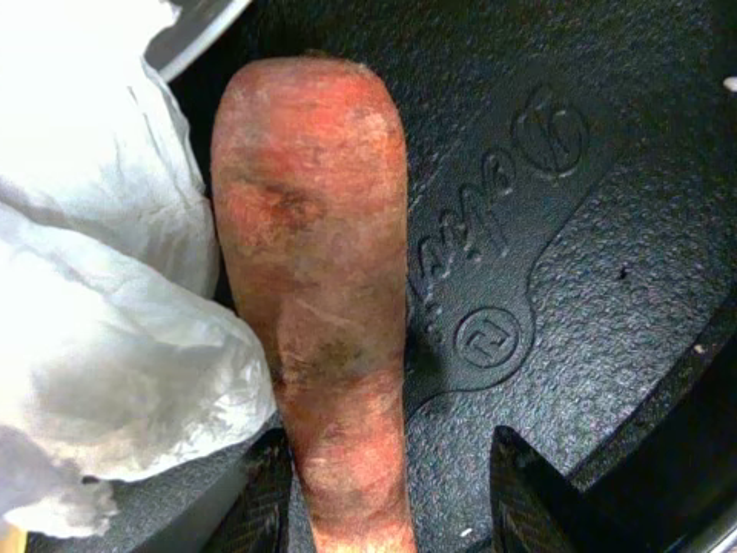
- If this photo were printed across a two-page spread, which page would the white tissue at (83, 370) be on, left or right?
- left
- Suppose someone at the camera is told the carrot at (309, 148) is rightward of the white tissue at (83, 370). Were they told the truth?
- yes
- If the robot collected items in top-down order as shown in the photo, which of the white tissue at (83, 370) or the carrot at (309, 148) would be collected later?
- the white tissue
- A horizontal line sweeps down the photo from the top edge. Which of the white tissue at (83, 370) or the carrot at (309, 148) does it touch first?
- the carrot
